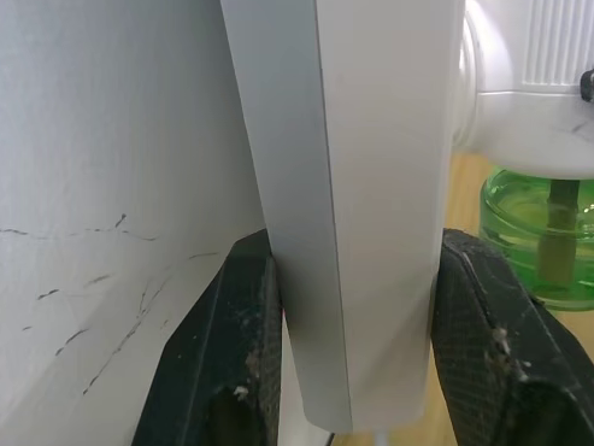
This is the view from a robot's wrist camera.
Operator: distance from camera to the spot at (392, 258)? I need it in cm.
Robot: About 7.5 centimeters
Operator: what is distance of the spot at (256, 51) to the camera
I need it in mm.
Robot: About 63 millimeters
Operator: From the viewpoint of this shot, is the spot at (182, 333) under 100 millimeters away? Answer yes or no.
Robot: Yes
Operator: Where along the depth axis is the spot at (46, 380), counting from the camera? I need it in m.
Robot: About 0.085 meters
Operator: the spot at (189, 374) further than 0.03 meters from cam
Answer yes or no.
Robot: Yes
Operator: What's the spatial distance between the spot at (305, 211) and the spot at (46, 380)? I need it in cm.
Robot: About 5.6 centimeters
